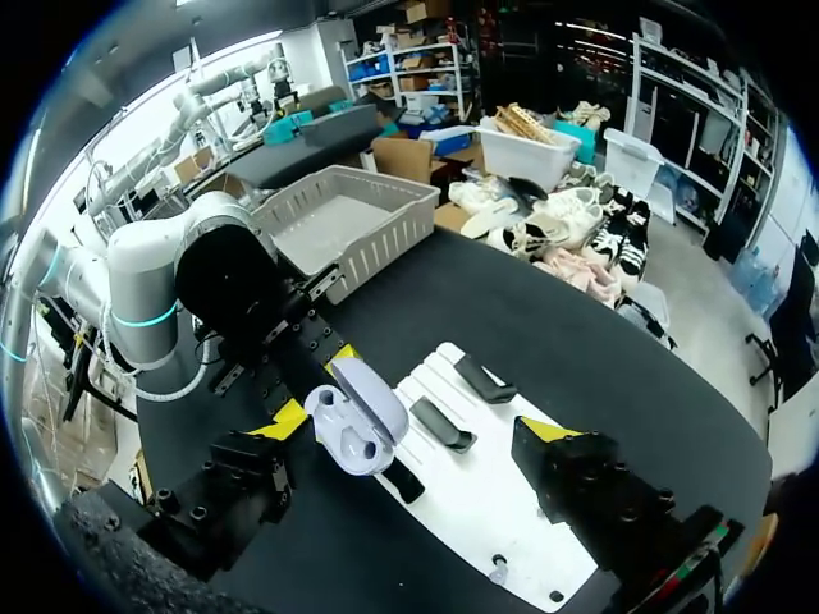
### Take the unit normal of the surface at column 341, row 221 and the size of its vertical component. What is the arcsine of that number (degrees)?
89°.

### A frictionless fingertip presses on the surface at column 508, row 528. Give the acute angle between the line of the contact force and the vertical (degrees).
1°.

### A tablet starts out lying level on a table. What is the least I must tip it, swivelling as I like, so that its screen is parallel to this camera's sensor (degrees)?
41°.

